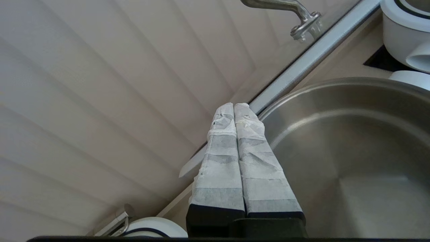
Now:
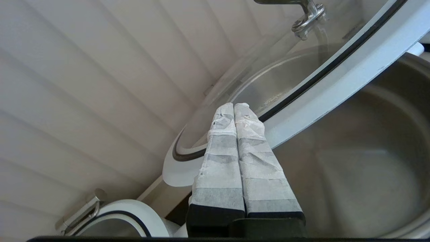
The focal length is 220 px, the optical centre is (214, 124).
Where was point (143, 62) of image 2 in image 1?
[175, 86]
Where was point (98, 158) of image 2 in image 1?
[127, 174]
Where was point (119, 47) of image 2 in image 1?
[154, 73]
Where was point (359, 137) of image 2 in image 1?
[383, 167]
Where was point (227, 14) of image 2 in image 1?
[254, 40]
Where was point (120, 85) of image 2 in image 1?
[152, 108]
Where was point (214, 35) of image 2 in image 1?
[240, 59]
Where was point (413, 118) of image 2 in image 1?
out of view
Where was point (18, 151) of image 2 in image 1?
[58, 168]
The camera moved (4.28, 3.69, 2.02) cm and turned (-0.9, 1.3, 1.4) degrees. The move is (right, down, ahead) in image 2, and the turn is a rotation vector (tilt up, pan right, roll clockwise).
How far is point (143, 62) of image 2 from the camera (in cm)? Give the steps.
Match in image 1: (175, 86)
Lens distortion: small
Without the rotation = (175, 86) rotated by (0.9, -1.3, -1.4) degrees = (169, 83)
Parallax in x = 169 - 143 = 26 px
Pixels from centre = 169 - 214 = -45 px
Depth = (focal length * move right - pixels from centre * move ahead) / parallax = (220 * 4.28 - (-45) * 2.02) / 26 = (941.6 - (-90.9)) / 26 = 1032.5 / 26 = 39.7 cm
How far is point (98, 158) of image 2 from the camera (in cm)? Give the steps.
Match in image 1: (127, 174)
Lens distortion: small
Without the rotation = (127, 174) rotated by (0.9, -1.3, -1.4) degrees = (123, 173)
Parallax in x = 123 - 98 = 25 px
Pixels from centre = 123 - 214 = -91 px
Depth = (focal length * move right - pixels from centre * move ahead) / parallax = (220 * 4.28 - (-91) * 2.02) / 25 = (941.6 - (-183.82)) / 25 = 1125.42 / 25 = 45.0 cm
